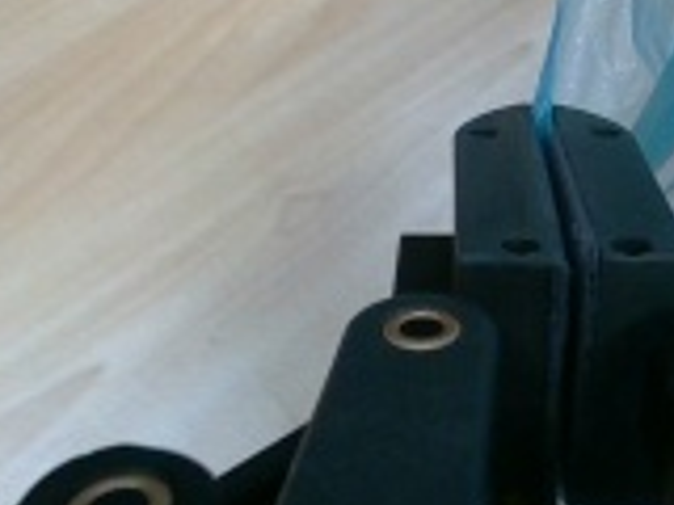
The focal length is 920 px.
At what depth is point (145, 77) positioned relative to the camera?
1.042 ft

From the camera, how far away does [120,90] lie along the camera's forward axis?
1.036 ft

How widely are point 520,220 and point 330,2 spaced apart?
258 mm

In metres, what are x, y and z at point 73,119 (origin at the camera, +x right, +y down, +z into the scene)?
(-0.086, -0.045, 0.312)

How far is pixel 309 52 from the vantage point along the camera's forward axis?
0.318m

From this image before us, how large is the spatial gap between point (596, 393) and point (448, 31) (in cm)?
25.5

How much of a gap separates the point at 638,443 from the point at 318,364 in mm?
190

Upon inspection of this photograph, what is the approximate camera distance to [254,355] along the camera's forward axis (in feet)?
0.894

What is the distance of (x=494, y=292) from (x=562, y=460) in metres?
0.018

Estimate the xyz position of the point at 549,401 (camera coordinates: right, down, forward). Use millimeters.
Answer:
(20, 13, 83)

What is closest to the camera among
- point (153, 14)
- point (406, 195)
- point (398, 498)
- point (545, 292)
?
point (398, 498)

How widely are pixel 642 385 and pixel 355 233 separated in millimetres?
208

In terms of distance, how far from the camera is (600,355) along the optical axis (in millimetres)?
80

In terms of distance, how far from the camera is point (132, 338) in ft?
0.911

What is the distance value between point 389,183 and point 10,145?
0.408ft

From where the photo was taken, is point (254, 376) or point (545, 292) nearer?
point (545, 292)

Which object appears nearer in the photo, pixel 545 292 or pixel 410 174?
pixel 545 292

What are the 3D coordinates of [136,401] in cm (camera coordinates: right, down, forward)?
(-5.4, 4.1, 26.9)

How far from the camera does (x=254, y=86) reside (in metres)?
0.314

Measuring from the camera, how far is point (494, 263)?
0.262 ft

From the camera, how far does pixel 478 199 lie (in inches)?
3.57

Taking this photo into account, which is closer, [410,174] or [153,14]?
[410,174]

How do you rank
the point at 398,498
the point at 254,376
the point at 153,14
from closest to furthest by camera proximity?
1. the point at 398,498
2. the point at 254,376
3. the point at 153,14
